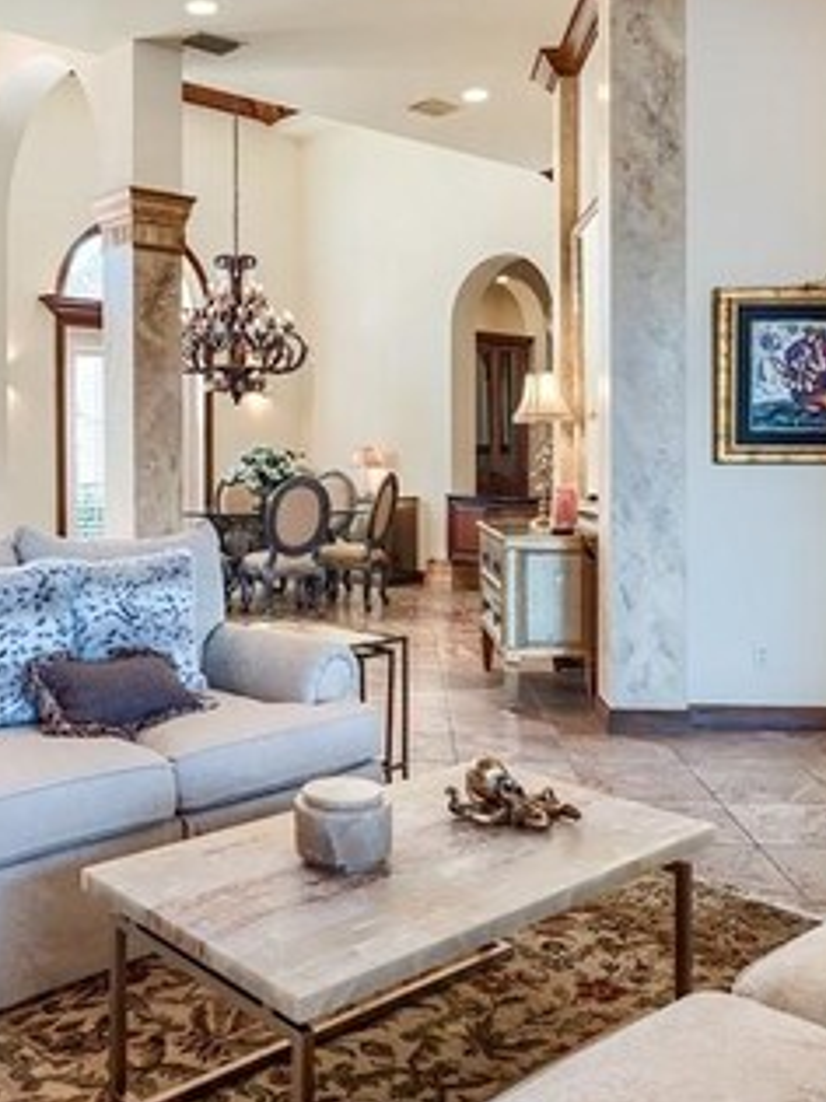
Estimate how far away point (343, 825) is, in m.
2.09
